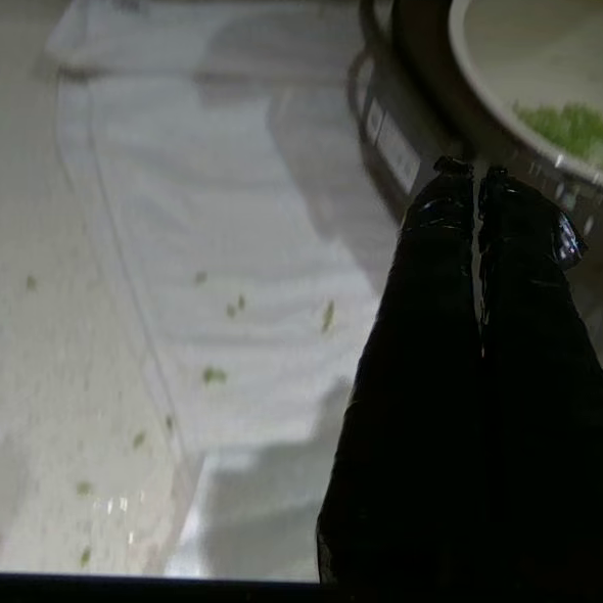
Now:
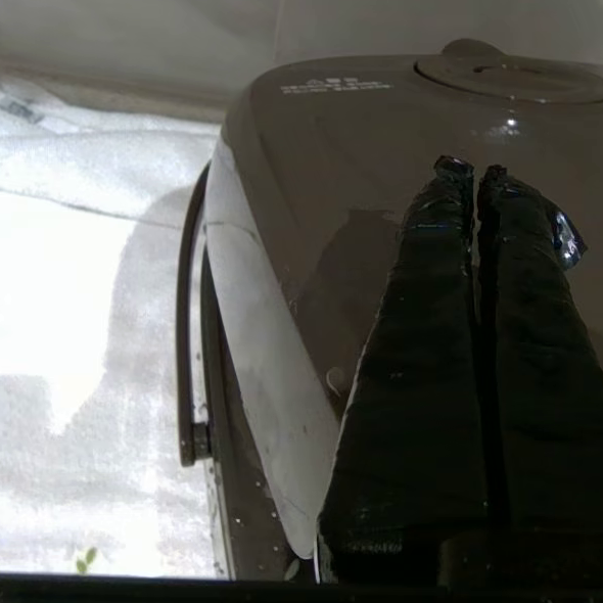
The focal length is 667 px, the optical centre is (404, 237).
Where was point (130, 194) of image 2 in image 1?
[242, 63]
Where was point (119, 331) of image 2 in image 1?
[277, 161]
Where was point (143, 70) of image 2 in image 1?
out of view
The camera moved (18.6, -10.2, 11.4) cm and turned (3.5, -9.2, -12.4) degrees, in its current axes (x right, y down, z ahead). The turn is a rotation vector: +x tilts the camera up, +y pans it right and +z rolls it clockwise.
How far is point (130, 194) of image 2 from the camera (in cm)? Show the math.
In image 1: (242, 63)
Lens distortion: small
Without the rotation = (242, 63) rotated by (-3.5, 9.2, 12.4) degrees = (388, 91)
Disparity in x = 388 − 130 = 258 px
Pixels from centre = 388 − 404 = -16 px
Depth = (focal length × move right − pixels from centre × move ahead) / disparity = (667 × 18.6 − (-16) × 11.4) / 258 = (12406.2 − (-182.4)) / 258 = 12588.6 / 258 = 48.8 cm
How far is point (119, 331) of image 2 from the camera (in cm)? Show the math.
In image 1: (277, 161)
Lens distortion: small
Without the rotation = (277, 161) rotated by (-3.5, 9.2, 12.4) degrees = (400, 189)
Disparity in x = 400 − 119 = 281 px
Pixels from centre = 400 − 404 = -4 px
Depth = (focal length × move right − pixels from centre × move ahead) / disparity = (667 × 18.6 − (-4) × 11.4) / 281 = (12406.2 − (-45.6)) / 281 = 12451.8 / 281 = 44.3 cm
